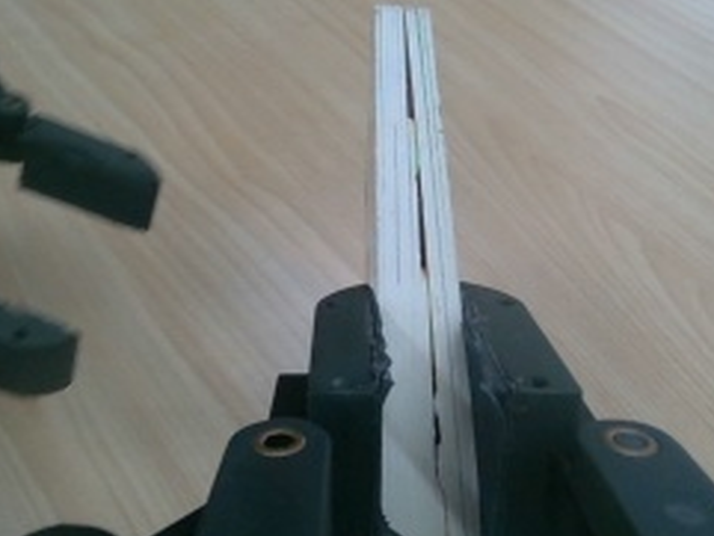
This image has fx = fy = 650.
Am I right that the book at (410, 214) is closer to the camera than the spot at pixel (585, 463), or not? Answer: nope
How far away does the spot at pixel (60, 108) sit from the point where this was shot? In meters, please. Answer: 0.328 meters
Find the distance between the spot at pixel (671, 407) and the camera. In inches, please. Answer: 9.1 inches
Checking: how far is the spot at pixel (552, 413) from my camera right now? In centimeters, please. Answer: 7.4 centimeters
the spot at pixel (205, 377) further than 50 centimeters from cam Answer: nope
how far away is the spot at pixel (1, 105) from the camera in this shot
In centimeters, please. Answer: 18.2 centimeters
